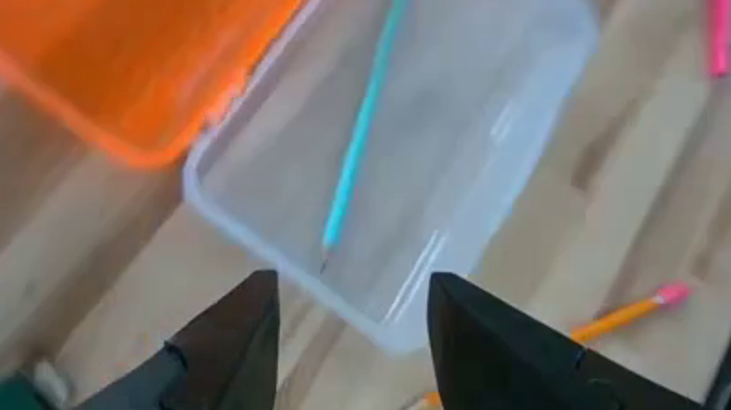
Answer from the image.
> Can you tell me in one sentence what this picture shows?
A gripper's two black fingers reach over a wooden surface with a clear plastic bin holding a turquoise pencil, an orange container beside it and another pencil lying outside.
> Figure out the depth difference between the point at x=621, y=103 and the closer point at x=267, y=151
10.2 centimeters
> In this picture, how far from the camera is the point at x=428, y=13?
33.5 centimeters
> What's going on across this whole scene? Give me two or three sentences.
Seen from above, a translucent bin with a single blue-green pencil in it sits on a striped wooden tabletop, next to an orange container at the upper left. A yellow-orange pencil with a pink eraser lies outside the bin at the lower right, partly hidden by a black gripper finger, and something bright pink pokes in at the upper right. The picture is somewhat blurry, and a dark green object is just visible in the lower left corner.
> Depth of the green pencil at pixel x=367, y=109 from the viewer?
30.9 centimeters
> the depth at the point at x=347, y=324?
29.4 centimeters
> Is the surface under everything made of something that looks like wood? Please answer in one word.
Yes
